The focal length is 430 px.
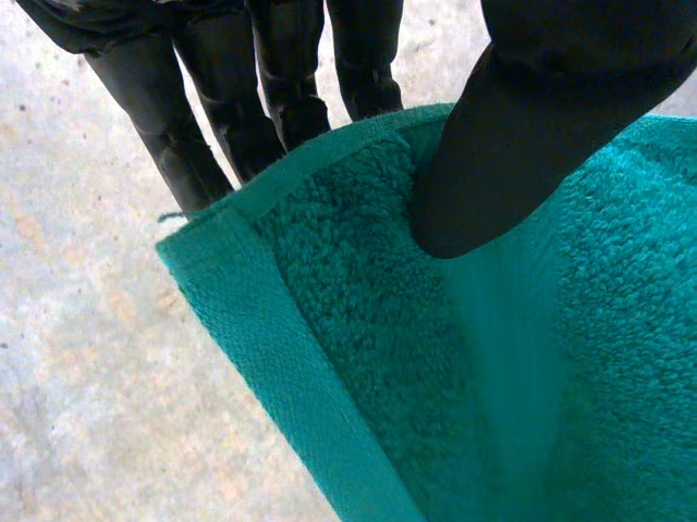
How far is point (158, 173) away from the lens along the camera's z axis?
61.3cm

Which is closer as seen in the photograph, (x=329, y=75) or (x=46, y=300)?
(x=46, y=300)

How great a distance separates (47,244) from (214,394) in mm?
302

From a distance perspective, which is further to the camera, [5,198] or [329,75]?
[329,75]

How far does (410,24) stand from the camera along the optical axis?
737 mm

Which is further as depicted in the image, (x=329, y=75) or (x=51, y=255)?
(x=329, y=75)

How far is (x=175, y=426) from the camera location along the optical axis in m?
0.574

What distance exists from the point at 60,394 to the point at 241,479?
0.262 metres

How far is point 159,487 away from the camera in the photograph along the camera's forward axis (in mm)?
560

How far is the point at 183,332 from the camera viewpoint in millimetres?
592

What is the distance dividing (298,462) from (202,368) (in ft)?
0.628

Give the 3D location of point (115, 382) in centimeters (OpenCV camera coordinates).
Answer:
(-31.1, 15.7, 56.6)

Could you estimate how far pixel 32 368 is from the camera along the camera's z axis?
0.547m

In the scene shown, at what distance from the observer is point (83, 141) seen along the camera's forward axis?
0.596 metres

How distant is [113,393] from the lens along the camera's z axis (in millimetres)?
563

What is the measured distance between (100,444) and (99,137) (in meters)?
0.419

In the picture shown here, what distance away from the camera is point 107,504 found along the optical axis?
54.5cm

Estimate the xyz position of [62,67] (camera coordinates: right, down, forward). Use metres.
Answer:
(-0.408, -0.281, 0.603)

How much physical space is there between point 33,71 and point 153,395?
0.483m

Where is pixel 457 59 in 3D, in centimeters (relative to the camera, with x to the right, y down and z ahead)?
(19.1, -36.3, 74.9)

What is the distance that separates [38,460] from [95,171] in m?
0.386
